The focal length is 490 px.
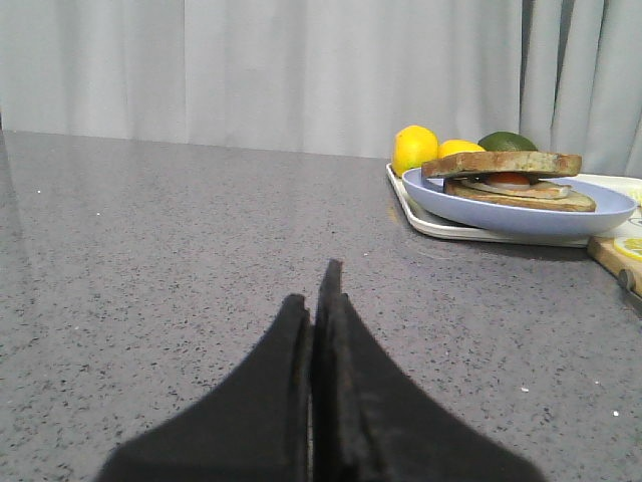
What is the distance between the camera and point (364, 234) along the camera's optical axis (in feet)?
1.522

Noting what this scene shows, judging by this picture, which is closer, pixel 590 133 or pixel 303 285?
pixel 303 285

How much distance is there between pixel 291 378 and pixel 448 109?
2.421 feet

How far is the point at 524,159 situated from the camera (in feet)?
1.554

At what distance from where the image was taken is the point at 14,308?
0.304 meters

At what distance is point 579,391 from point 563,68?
621mm

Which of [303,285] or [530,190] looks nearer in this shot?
[303,285]

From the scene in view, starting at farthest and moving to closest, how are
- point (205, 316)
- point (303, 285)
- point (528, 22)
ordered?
1. point (528, 22)
2. point (303, 285)
3. point (205, 316)

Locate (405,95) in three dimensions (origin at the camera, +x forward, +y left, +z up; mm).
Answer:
(757, -129, 188)

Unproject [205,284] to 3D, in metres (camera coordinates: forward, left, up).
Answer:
(0.350, 0.083, -0.047)

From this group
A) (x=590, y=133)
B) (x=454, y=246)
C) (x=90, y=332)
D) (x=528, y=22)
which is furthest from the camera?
(x=590, y=133)

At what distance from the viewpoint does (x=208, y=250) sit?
1.333ft

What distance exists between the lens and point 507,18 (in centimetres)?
70.6

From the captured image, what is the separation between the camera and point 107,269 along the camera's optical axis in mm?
362

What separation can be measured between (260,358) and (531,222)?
38.2 cm

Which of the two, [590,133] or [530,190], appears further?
[590,133]

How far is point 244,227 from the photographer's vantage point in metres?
0.461

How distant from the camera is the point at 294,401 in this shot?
0.077 meters

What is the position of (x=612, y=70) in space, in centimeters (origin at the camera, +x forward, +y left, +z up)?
(74.4, -43.6, 22.2)

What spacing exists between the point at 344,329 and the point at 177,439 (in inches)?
1.74

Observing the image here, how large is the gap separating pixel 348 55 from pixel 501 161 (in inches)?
13.86

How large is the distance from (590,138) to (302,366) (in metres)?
0.822

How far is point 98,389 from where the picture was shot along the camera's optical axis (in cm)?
24.2
